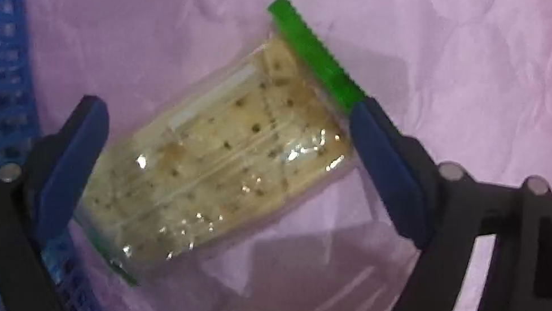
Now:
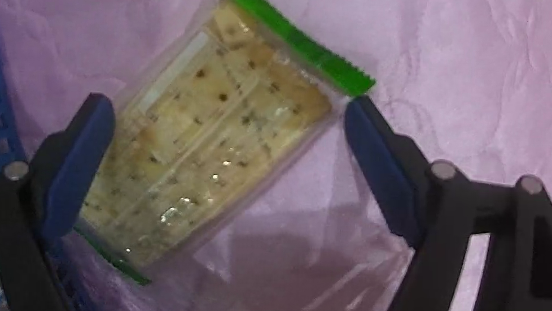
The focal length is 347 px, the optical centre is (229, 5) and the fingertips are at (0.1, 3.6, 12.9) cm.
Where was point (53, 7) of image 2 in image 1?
[84, 19]
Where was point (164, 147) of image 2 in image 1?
[188, 163]
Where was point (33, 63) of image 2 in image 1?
[61, 70]
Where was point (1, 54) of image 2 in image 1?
[31, 59]
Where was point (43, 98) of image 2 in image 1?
[68, 102]
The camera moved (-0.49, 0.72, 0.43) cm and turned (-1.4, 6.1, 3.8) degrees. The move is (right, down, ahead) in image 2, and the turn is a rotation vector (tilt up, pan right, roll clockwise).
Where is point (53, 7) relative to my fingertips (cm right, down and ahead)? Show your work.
Same point in image 1: (84, 19)
Lens distortion: too large to triangulate
Estimated depth ≈ 13.8 cm
Right of the camera ≈ -7.7 cm
Down from the camera ≈ 0.1 cm
Offset = (right, down, depth) − fingertips = (-7.7, 0.1, 13.8) − (0.1, 3.6, 12.9) = (-7.8, -3.5, 0.9) cm
Would closing now pinch that exact spot? no
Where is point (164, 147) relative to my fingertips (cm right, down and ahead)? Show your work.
Same point in image 1: (188, 163)
Lens distortion: too large to triangulate
Estimated depth ≈ 12.4 cm
Right of the camera ≈ -2.5 cm
Down from the camera ≈ 5.4 cm
Offset = (right, down, depth) − fingertips = (-2.5, 5.4, 12.4) − (0.1, 3.6, 12.9) = (-2.6, 1.8, -0.5) cm
Would closing now pinch that exact spot? maybe
